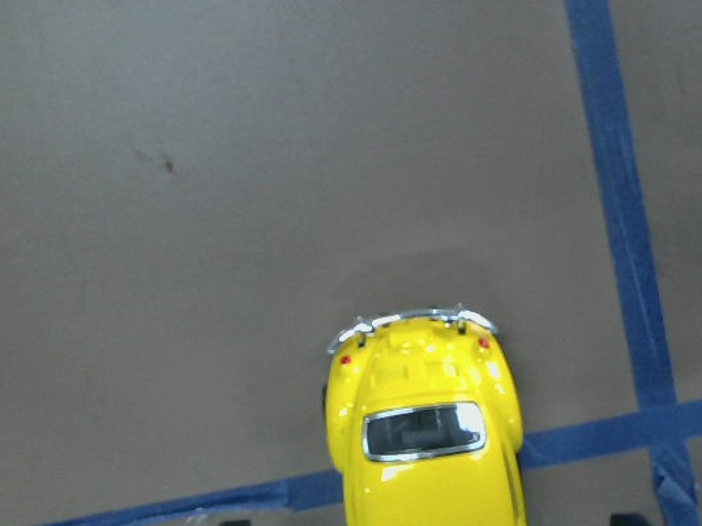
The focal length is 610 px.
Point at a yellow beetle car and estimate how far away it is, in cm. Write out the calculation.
Position in the image: (422, 403)
Endpoints: (344, 483), (516, 464)
Apparent size = sqrt((516 - 344)^2 + (483 - 464)^2) = 173 px
Physical size ≈ 4.0 cm
Distance from the camera = focal length * physical size / apparent size = 610 * 4.0 / 173 = 14.1 cm
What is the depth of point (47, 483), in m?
0.173
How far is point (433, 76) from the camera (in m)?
0.150
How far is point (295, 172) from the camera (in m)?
0.155
